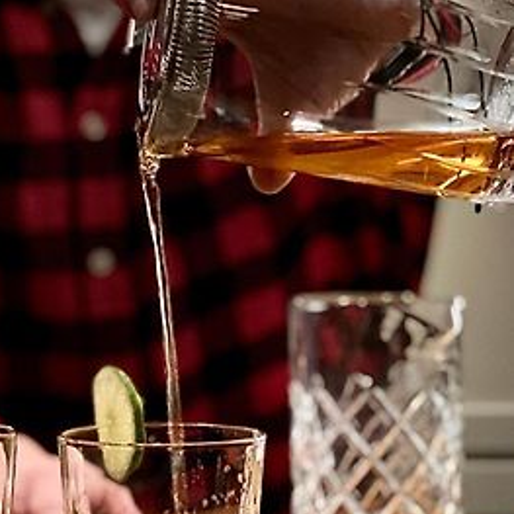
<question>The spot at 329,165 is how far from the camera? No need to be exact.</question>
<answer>112 centimeters</answer>
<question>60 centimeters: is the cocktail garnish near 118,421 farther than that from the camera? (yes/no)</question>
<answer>Yes</answer>
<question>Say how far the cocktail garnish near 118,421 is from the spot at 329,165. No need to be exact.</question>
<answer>14 centimeters</answer>
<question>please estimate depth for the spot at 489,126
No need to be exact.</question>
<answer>109 centimeters</answer>
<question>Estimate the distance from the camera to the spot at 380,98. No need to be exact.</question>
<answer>111 centimeters</answer>
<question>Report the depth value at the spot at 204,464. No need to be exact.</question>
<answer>105 centimeters</answer>
